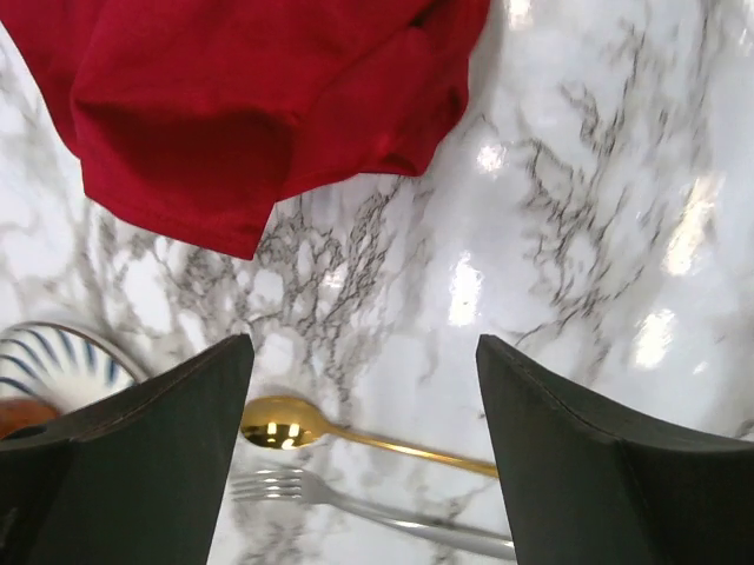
[request] How far is the small blue-striped white dish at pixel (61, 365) from the end effector fingertips?
[reply] Roughly 0.318 m.
[request] How far should you strafe to line up with the gold spoon?
[reply] Left by 0.057 m.
[request] Are my fingertips within 0.3 m of the cloth at pixel (203, 111)? Reply YES or NO.
[reply] YES.
[request] How far does the camera sit from the gold spoon?
[reply] Roughly 0.282 m.
